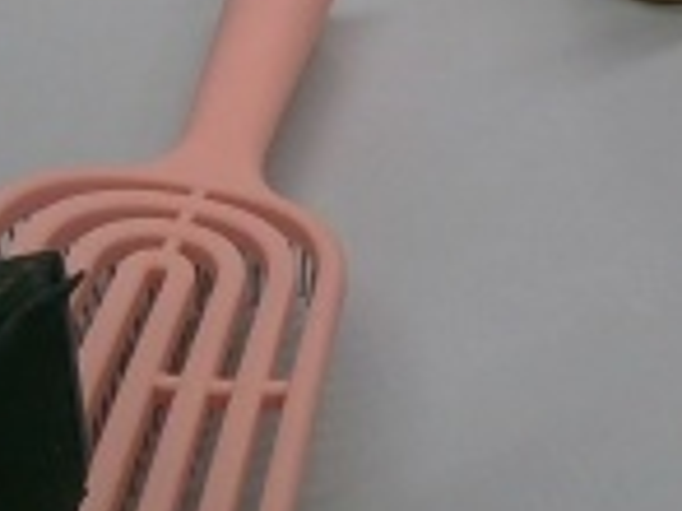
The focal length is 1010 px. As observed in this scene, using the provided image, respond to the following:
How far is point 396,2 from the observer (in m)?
0.32

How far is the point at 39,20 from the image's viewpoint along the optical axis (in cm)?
30.7

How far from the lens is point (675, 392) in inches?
8.50

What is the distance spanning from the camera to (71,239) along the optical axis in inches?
8.12

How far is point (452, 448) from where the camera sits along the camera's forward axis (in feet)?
0.68

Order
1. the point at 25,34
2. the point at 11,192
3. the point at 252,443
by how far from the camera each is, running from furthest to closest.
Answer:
the point at 25,34 → the point at 11,192 → the point at 252,443

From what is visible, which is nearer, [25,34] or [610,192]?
[610,192]

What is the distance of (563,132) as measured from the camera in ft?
0.90

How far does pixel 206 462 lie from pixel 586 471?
0.08m

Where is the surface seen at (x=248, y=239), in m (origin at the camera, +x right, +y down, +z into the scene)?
(-0.018, -0.003, 0.210)

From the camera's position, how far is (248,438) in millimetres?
170

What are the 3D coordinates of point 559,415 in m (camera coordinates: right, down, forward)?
(0.047, 0.034, 0.212)

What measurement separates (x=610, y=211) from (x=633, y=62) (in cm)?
6.8

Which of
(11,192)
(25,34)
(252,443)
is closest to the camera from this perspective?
(252,443)

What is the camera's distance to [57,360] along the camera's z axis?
0.09 m

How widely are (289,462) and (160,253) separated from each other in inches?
2.21

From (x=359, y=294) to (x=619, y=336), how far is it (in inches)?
2.40

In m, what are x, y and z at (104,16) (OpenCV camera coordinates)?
(-0.070, -0.072, 0.309)

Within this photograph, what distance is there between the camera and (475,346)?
0.23 m

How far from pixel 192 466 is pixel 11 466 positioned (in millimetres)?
97

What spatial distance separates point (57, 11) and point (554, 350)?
0.607 feet

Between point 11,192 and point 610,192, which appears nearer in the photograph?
point 11,192
